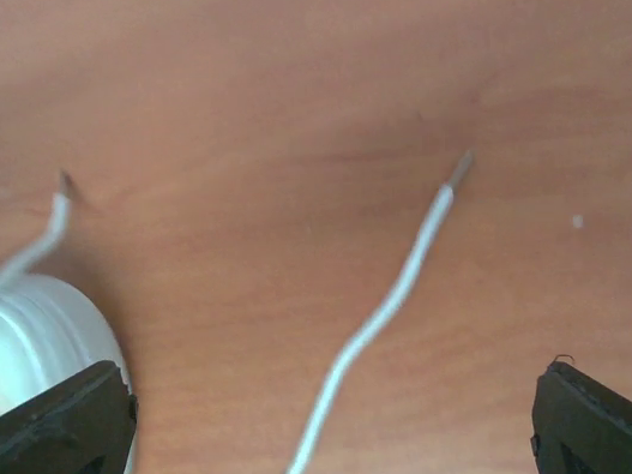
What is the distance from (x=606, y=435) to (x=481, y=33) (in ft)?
0.652

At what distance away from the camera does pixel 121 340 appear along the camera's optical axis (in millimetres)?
241

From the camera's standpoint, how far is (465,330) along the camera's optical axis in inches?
7.86

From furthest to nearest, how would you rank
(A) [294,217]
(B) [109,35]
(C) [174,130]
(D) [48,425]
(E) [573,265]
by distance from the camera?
(B) [109,35]
(C) [174,130]
(A) [294,217]
(E) [573,265]
(D) [48,425]

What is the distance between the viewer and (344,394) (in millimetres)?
209

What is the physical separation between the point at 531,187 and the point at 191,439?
0.193m

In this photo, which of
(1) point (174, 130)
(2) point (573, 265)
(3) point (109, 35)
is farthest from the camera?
(3) point (109, 35)

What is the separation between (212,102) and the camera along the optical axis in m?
0.249

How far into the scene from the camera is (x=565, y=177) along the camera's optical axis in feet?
0.651

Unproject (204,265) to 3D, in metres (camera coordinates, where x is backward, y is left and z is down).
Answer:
(-0.236, 0.056, 0.014)

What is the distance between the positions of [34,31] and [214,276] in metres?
0.205

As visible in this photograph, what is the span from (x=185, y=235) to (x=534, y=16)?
19.9 centimetres

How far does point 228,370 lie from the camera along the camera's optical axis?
0.224m

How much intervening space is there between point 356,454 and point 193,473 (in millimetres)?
78

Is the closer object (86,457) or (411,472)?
(86,457)

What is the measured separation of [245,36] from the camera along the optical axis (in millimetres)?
251

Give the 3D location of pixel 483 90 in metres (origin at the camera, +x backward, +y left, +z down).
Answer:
(-0.213, -0.078, -0.068)

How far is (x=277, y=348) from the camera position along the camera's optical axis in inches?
8.65

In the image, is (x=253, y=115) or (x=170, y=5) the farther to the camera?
(x=170, y=5)

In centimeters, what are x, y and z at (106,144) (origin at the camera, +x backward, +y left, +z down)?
(-26.3, 11.8, -5.2)

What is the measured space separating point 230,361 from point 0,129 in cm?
20.7

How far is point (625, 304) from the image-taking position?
0.608ft

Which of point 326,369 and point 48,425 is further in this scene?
point 326,369
